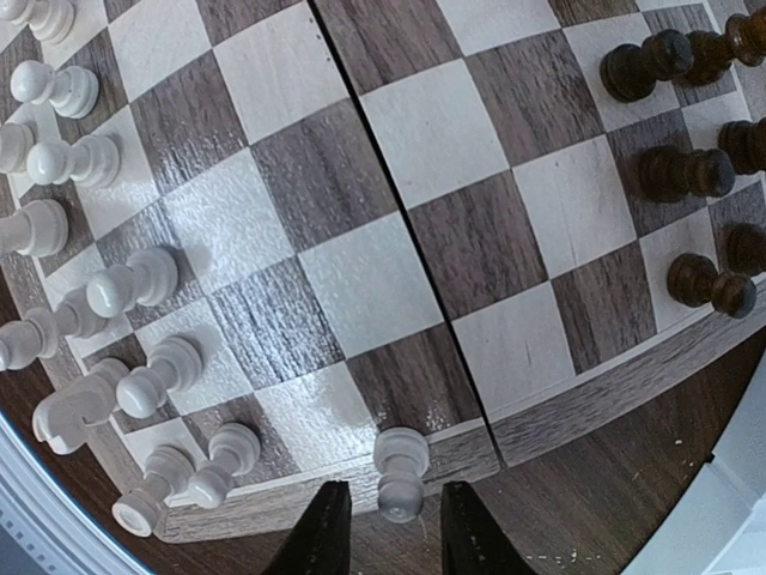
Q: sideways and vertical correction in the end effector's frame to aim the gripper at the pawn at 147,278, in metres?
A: Left: 0.064 metres, then up: 0.051 metres.
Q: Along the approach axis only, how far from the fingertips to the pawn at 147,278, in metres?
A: 0.022 metres.
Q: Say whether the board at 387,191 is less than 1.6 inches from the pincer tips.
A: Nope.
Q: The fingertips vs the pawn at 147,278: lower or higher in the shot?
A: Lower.
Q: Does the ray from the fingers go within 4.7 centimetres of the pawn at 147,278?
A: Nope.
